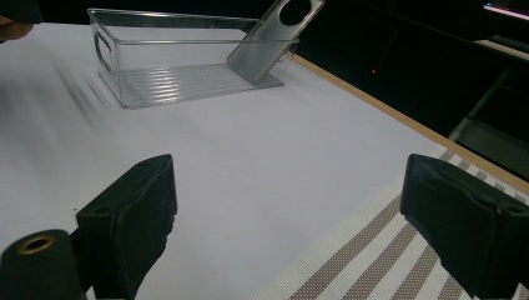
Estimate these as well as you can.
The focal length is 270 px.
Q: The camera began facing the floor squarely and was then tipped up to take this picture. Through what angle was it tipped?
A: 54 deg
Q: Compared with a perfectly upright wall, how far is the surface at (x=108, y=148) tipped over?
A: 90 deg
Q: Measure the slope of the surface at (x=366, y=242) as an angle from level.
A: 1 deg
